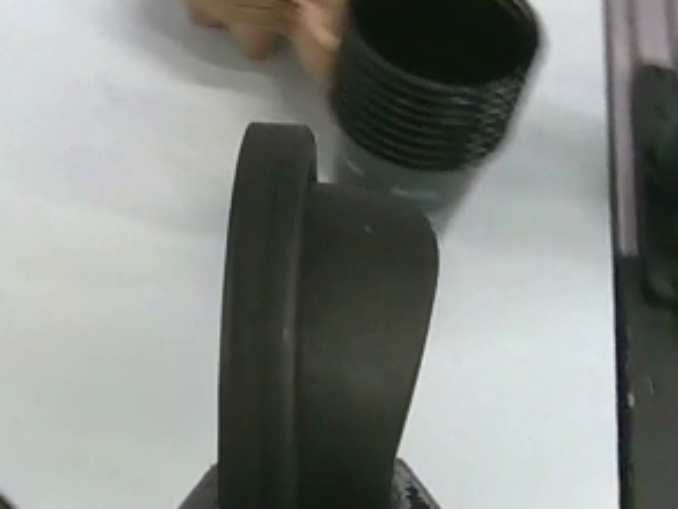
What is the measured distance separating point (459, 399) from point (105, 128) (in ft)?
0.82

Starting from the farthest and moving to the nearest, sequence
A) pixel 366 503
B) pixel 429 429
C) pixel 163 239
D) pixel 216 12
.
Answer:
pixel 216 12 → pixel 163 239 → pixel 429 429 → pixel 366 503

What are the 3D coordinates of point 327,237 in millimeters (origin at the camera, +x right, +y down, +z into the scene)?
(-2, -2, 120)

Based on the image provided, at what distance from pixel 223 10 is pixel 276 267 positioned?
18.63 inches

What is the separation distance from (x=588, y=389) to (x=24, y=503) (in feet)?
0.92

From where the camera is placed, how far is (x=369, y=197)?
0.414 feet

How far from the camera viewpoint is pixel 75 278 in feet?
1.49

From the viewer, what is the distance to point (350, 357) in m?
0.11

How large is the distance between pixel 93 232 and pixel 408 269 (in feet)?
1.24

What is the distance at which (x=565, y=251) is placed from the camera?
521mm

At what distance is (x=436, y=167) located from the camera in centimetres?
40.8

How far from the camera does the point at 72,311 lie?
1.451 feet

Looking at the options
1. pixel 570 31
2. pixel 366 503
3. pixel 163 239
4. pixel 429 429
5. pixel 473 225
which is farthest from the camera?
pixel 570 31

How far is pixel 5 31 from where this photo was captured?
0.56m

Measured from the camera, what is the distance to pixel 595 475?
1.420 feet

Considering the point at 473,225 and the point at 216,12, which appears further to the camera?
the point at 216,12

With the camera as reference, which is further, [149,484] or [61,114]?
[61,114]

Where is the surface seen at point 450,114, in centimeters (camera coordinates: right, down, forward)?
(4.6, -5.7, 38.4)

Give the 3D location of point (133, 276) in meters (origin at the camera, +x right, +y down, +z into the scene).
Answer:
(-0.105, 0.012, 0.461)

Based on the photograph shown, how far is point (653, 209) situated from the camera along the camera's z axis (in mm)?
542

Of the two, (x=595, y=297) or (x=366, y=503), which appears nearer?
(x=366, y=503)

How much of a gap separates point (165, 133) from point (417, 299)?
0.43 m

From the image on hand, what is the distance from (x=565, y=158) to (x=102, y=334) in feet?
0.99
